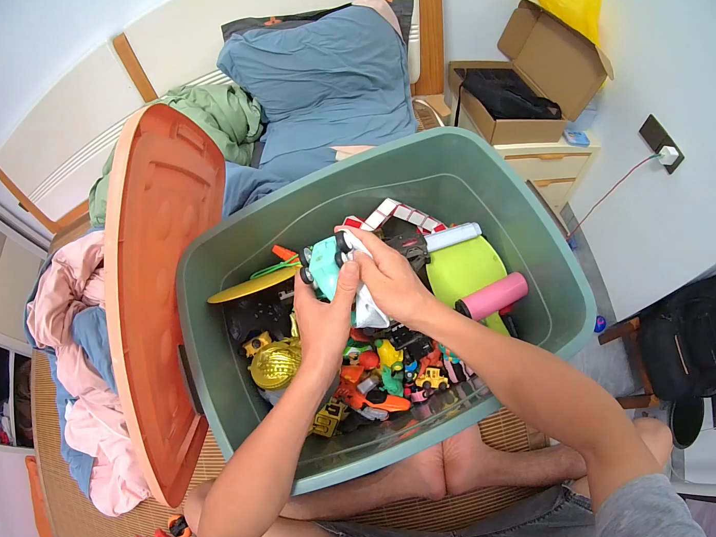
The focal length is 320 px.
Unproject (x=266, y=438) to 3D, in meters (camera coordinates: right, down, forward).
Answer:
(-0.094, 0.168, 0.278)

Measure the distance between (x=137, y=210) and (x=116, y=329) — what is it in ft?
0.395

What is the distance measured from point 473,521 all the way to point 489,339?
390 millimetres

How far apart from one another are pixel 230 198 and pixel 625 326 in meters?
1.045

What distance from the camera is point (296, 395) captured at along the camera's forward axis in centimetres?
30.1

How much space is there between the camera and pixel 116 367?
22.9cm

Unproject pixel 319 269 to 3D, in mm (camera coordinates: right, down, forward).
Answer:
(-40, 1, 336)

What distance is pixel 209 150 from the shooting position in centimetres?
47.8

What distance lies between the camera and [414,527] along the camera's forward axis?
17.10 inches

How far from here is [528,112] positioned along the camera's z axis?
2.257 ft

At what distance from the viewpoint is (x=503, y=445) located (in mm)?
492

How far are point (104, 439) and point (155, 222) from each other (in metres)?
0.627

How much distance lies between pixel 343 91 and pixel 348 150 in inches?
6.68

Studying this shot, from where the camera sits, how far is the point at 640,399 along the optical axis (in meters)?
0.535

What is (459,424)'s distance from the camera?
12.11 inches

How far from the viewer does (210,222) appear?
1.782 feet

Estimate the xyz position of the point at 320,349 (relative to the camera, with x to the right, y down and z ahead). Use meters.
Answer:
(-0.038, 0.081, 0.312)

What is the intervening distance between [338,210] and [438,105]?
567 millimetres
